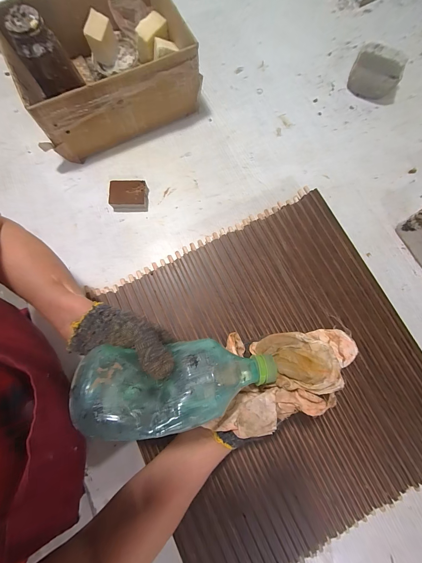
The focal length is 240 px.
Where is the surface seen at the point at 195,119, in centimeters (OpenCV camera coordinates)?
(-3.4, -36.3, 54.9)

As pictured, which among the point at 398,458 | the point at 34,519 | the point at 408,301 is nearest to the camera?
the point at 34,519

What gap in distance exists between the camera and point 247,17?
0.618 metres

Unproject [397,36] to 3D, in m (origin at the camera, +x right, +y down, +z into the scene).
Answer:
(0.462, -0.606, 0.604)

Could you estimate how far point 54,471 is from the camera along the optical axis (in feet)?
0.689

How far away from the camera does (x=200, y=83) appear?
1.640 feet

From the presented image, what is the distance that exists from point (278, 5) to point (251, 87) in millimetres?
269

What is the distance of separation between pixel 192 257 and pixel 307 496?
1.293 ft

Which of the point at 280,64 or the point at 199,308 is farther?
the point at 280,64

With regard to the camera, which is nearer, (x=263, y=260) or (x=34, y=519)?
(x=34, y=519)

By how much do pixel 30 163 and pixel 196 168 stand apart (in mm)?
359

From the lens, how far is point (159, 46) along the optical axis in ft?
1.610

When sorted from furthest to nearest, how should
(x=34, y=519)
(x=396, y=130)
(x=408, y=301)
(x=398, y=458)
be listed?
(x=396, y=130)
(x=408, y=301)
(x=398, y=458)
(x=34, y=519)

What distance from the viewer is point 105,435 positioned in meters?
0.206

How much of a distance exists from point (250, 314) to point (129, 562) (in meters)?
0.318

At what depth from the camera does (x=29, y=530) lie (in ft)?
0.592

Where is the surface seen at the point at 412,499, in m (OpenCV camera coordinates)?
(0.326, 0.353, 0.396)

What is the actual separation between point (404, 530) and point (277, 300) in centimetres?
41.1

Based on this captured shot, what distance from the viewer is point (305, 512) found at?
1.126 ft

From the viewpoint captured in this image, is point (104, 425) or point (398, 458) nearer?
point (104, 425)

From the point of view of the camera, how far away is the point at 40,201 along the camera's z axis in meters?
0.501

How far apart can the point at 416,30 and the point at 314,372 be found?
35.78 inches

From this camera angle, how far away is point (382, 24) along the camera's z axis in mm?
614
